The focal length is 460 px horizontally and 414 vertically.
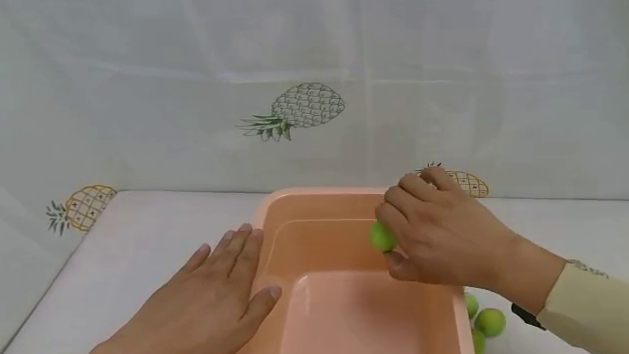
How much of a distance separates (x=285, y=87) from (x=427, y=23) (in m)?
0.20

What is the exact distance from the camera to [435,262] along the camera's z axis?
41.7cm

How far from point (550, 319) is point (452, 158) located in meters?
0.35

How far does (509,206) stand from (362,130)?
0.32 meters

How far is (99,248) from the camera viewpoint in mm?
771

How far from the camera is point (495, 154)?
65.4 centimetres

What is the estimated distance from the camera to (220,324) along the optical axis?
0.42 m

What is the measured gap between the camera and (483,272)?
0.39m

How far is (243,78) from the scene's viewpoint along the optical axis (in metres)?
0.57

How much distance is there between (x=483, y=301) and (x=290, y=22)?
1.508 ft

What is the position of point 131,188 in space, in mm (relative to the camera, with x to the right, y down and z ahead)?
(-299, 17, 842)

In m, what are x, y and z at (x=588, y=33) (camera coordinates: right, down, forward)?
(0.307, -0.178, 0.455)

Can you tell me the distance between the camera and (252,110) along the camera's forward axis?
0.62 m

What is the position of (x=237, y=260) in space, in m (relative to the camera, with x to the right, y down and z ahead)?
(-0.073, 0.091, 0.488)

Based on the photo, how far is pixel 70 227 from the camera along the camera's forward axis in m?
0.75

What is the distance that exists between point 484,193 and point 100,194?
0.62m

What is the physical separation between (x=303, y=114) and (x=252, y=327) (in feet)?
0.99

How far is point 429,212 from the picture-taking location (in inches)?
16.65
